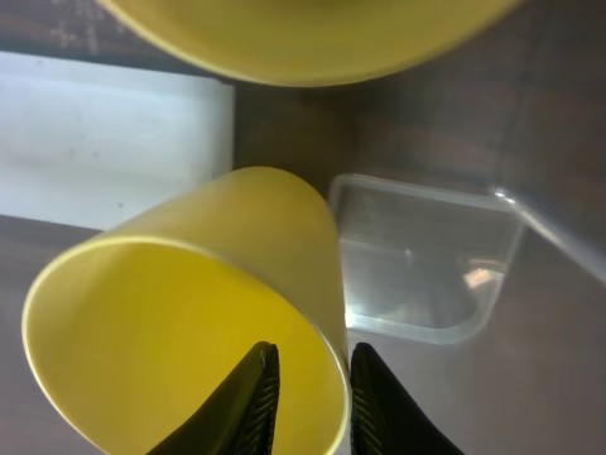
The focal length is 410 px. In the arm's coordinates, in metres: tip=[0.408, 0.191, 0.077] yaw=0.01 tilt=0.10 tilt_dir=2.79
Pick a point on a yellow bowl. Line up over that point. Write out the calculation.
Yellow bowl: at (359, 29)
Spot straight below the gripper: (329, 234)
Offset right in the picture ≈ 0.009 m
Offset up in the picture ≈ 0.077 m
Picture right, in the arm's axes = (cos(yaw), sin(yaw)) = (cos(0.01), sin(0.01)) = (1.000, 0.010)
Picture up, in the arm's axes = (-sin(yaw), cos(yaw)) = (-0.010, 1.000)
Move = offset right · picture right + offset up · picture up = 0.009 · (1.000, 0.010) + 0.077 · (-0.010, 1.000) = (0.008, 0.077) m
New position = tip + move = (0.408, 0.191) + (0.008, 0.077) = (0.416, 0.268) m
Length of the move = √(0.008² + 0.077²) = 0.077 m
Lined up before the move (within 0.02 m)? 0.077 ≥ 0.02, so no
